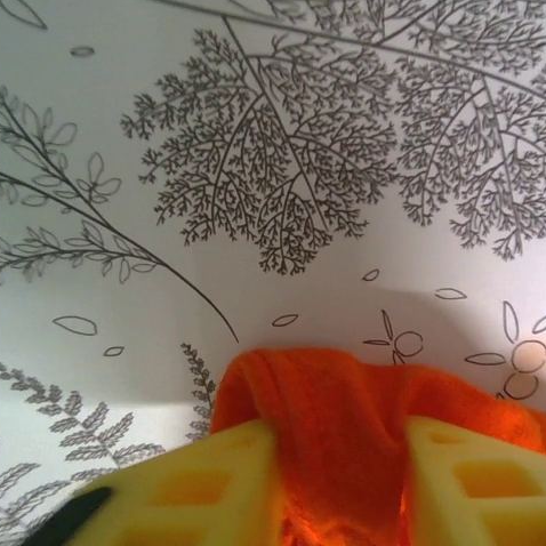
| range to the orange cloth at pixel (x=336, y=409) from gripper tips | 0.007 m |
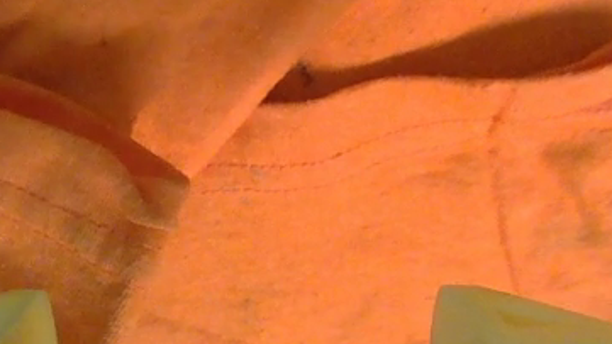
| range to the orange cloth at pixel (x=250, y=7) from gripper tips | 0.057 m |
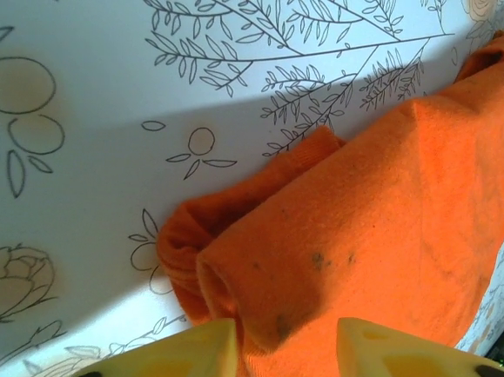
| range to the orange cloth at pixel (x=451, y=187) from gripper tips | 0.123 m |
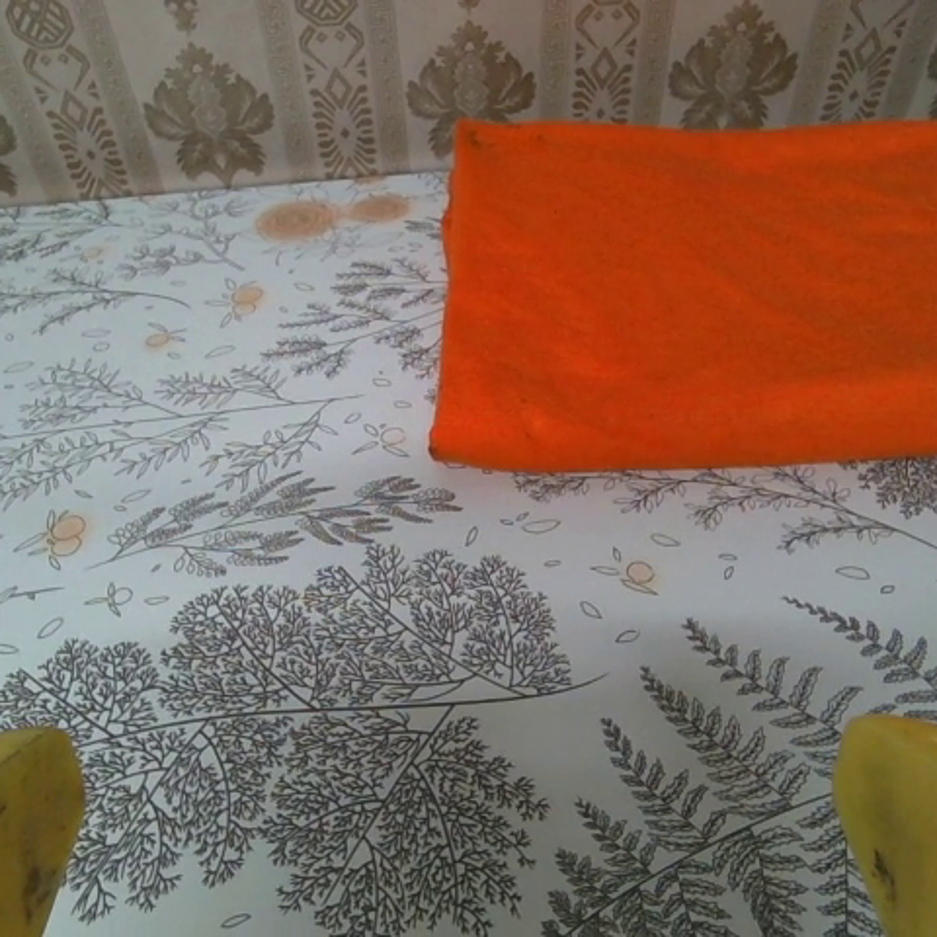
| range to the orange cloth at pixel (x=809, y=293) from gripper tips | 0.239 m |
